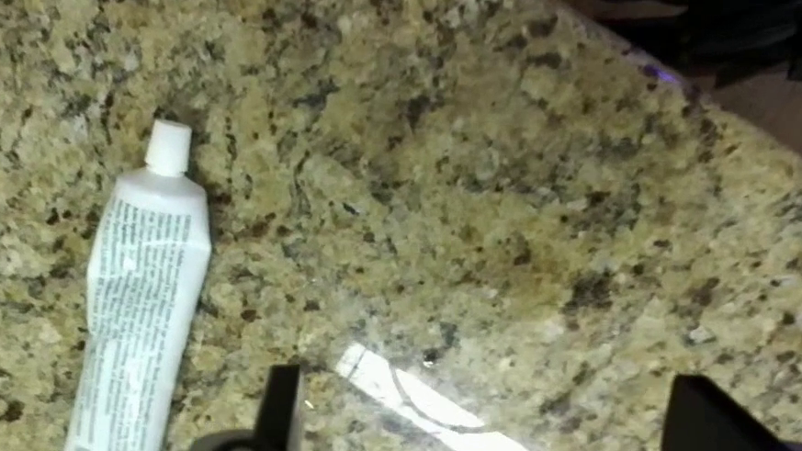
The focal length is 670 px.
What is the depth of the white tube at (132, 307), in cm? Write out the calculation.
Physical size ≈ 4.5 cm
Edges: (86, 297), (192, 321)
Size in pixels = √((192 - 86)² + (321 - 297)²) = 109 px
Depth = focal length · physical size / size in pixels = 670 · 4.5 / 109 = 27.7 cm
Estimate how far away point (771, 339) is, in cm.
27.0
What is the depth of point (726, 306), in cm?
27.0
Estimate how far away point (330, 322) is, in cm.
29.4
